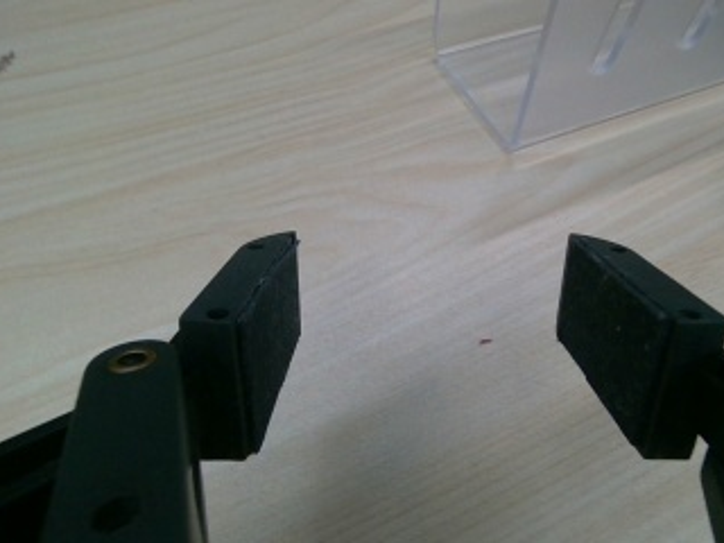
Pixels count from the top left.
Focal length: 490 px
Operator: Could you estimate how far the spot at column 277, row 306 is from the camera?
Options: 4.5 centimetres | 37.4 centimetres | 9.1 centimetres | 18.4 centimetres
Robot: 9.1 centimetres
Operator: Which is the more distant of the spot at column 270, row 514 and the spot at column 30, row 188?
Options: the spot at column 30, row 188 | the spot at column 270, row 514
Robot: the spot at column 30, row 188
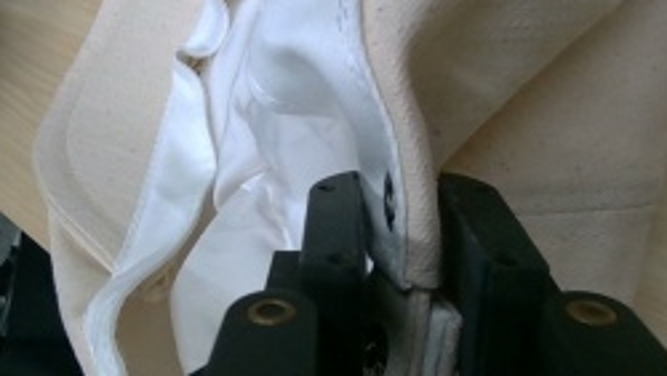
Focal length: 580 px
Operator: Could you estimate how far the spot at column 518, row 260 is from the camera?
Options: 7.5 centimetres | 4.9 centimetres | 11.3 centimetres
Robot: 7.5 centimetres
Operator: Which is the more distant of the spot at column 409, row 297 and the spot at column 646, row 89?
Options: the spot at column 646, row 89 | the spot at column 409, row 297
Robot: the spot at column 646, row 89
